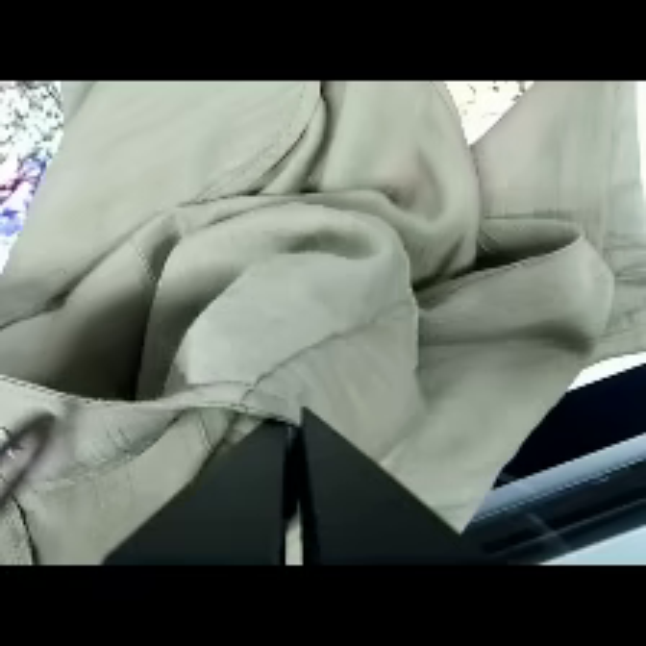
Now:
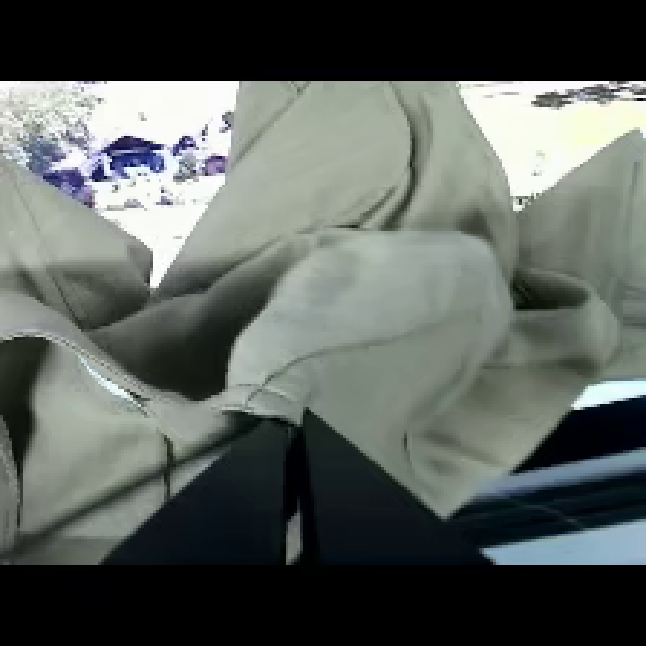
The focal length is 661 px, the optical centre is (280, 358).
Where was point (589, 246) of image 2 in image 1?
[567, 183]
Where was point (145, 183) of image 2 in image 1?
out of view
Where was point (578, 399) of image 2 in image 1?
[573, 383]
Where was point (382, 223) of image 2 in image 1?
[292, 182]
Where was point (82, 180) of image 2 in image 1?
out of view
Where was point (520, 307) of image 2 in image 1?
[487, 273]
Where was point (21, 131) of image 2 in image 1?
out of view
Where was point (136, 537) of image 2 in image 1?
on the gripper
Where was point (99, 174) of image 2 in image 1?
out of view
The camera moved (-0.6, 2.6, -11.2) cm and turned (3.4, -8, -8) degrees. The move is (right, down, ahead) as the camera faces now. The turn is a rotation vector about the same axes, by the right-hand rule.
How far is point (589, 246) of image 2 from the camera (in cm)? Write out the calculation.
In image 1: (567, 183)
Lens distortion: small
With the camera's turn undone = (567, 183) rotated by (-3.4, 8, 8) degrees = (701, 263)
Parallax in x = 701 - 589 = 112 px
Pixels from centre = 701 - 280 = 421 px
Depth = (focal length * move right - pixels from centre * move ahead) / parallax = (661 * (-0.6) - 421 * (-11.2)) / 112 = (-396.6 - (-4715.2)) / 112 = 4318.6 / 112 = 38.6 cm
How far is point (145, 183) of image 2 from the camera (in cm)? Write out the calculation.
In image 1: out of view, so can't triangulate
Estimated depth ~ 41.5 cm
